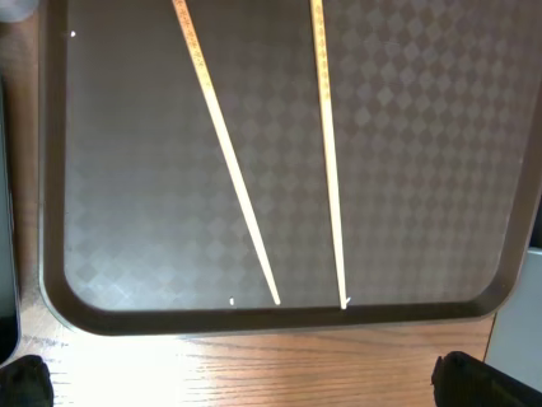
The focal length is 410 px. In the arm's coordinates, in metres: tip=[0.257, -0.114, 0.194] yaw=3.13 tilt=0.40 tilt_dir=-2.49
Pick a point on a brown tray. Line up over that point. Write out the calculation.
Brown tray: pixel (449, 69)
Going straight down, the gripper lands at: (145, 218)
Gap right in the image ~ 0.242 m
Gap up in the image ~ 0.110 m
Image right, in the arm's axes = (cos(yaw), sin(yaw)) = (cos(3.13), sin(3.13)) = (-1.000, 0.012)
Image up, in the arm's axes = (-sin(yaw), cos(yaw)) = (-0.012, -1.000)
Move = gap right * image right + gap up * image up = 0.242 * (-1.000, 0.012) + 0.110 * (-0.012, -1.000) = (-0.243, -0.107) m
Target = tip + move = (0.257, -0.114) + (-0.243, -0.107) = (0.014, -0.221) m
Length of the move = sqrt((-0.243)**2 + (-0.107)**2) = 0.266 m
Lined up to begin with (within 0.02 m)? 0.266 >= 0.02, so no
